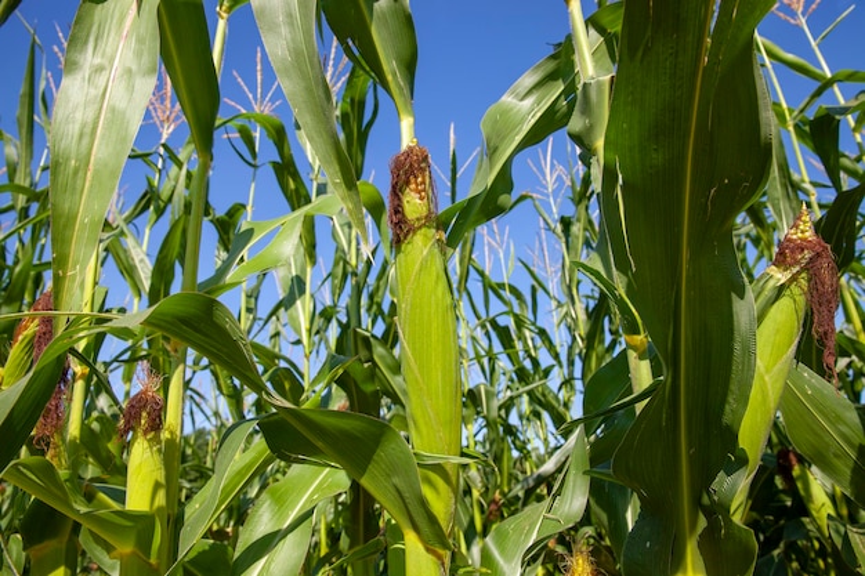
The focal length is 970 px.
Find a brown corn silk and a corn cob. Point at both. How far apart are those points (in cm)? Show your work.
Brown corn silk: pixel (818, 282), depth: about 74.8 cm
Corn cob: pixel (785, 328), depth: about 73.0 cm
Gap across the image: about 4.7 cm
Depth gap = 74.8 - 73.0 = 1.8 cm
Distance = sqrt(gap across the image^2 + depth gap^2) = sqrt(4.7^2 + 1.8^2) = 5.0 cm
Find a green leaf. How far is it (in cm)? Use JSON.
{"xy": [513, 137], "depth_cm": 86.7}
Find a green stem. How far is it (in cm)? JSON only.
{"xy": [180, 357], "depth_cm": 85.7}
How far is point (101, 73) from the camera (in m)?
0.711
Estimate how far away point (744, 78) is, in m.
0.601
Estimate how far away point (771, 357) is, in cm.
72.7
